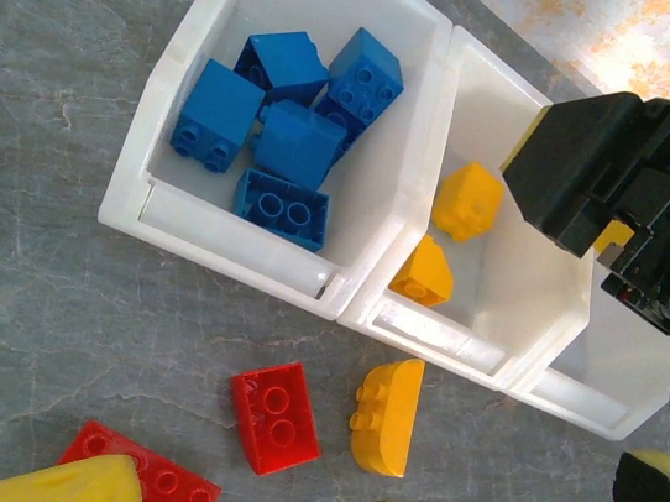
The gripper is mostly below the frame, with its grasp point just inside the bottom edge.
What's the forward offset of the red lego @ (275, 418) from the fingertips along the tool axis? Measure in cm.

Approx. 11.5 centimeters.

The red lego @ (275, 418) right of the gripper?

No

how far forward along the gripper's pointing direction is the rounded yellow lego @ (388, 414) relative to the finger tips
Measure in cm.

13.3 centimeters from the fingertips.

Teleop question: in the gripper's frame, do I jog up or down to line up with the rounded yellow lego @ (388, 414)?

Go down.

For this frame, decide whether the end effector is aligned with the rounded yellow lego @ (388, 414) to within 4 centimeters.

No

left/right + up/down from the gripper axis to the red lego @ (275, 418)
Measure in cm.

Move the gripper 4.7 centimeters left and 8.2 centimeters down.

